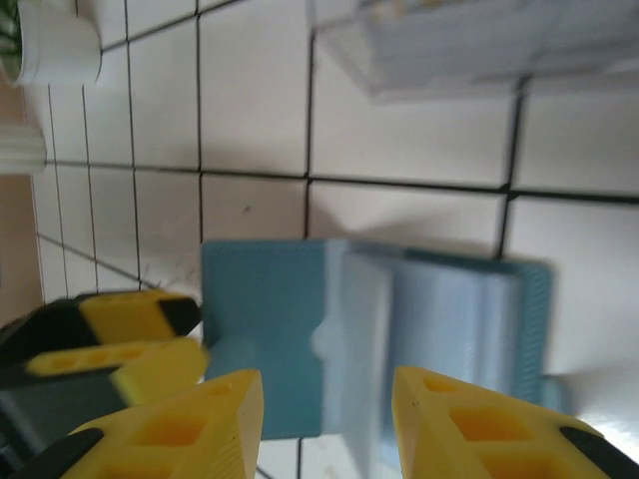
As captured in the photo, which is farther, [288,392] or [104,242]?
[104,242]

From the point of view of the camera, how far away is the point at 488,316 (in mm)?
143

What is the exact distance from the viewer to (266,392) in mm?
193

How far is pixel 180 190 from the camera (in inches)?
11.38

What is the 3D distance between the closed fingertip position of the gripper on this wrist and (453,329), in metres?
0.078

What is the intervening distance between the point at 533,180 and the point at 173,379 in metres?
0.156

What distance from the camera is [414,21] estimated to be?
134mm

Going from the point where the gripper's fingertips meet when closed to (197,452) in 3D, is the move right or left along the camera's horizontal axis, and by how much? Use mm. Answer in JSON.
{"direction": "left", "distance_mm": 20}

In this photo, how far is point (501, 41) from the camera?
126 mm

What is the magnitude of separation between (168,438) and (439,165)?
13.5cm

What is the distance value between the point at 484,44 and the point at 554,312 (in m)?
0.096

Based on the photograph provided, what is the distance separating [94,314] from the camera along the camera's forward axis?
8.24 inches

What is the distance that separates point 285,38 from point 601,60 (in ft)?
0.476

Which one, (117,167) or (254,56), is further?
(117,167)

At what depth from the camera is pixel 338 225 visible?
0.198m

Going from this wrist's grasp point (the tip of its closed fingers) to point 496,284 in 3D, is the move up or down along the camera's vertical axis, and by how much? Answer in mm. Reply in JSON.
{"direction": "up", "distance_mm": 20}

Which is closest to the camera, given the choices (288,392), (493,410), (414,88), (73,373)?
(493,410)

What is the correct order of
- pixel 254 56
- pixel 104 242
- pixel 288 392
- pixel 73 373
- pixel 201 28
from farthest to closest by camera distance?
pixel 104 242 → pixel 201 28 → pixel 254 56 → pixel 288 392 → pixel 73 373

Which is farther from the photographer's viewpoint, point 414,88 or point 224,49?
point 224,49

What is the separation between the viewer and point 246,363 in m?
0.190

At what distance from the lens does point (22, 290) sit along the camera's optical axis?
23.39 inches

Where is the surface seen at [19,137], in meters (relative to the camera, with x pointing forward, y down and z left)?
(0.456, -0.124, 0.350)

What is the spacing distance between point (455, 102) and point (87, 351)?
0.576 ft

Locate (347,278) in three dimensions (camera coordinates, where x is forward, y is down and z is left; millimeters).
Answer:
(181, 16, -13)

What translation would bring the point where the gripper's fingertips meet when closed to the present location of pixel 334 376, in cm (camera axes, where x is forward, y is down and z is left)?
(10.3, 3.2, -0.6)

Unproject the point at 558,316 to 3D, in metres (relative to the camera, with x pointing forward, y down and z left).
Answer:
(0.139, 0.026, -0.085)

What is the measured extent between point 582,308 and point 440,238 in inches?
2.19
